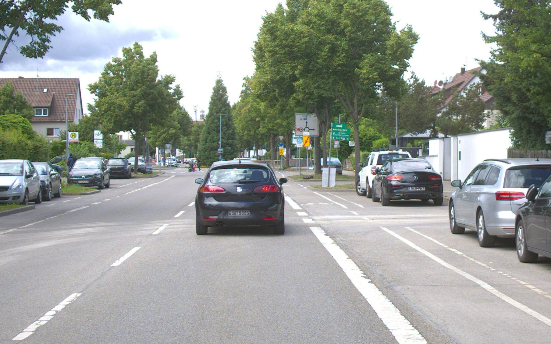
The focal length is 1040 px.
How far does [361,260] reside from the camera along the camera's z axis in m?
15.4

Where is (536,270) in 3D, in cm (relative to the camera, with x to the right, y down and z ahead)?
(356, 133, 1420)

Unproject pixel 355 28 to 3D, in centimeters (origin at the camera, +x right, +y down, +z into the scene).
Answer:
(345, -617, 4515)

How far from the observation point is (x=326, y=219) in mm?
25187

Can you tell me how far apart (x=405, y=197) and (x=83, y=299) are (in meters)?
19.9

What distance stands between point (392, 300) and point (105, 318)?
315cm

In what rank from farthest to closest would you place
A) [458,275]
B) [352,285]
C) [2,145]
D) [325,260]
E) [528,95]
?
[2,145], [528,95], [325,260], [458,275], [352,285]

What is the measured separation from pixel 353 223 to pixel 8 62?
11526 mm

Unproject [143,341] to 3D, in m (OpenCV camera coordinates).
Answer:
(-1.10, 1.40, 8.72)

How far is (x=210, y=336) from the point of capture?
353 inches

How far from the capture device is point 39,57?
3134 cm

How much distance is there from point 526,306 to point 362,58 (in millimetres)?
35848

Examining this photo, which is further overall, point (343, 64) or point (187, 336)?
point (343, 64)

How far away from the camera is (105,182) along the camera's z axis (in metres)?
52.1

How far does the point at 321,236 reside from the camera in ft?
65.1

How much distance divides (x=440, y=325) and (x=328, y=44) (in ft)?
117

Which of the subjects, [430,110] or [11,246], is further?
[430,110]

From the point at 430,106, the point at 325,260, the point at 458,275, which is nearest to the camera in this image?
the point at 458,275

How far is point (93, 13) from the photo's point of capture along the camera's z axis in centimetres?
2929

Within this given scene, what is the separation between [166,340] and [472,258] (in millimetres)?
7872

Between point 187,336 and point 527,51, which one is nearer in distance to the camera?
point 187,336

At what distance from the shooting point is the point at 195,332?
9113 millimetres

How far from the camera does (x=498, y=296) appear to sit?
1151 cm
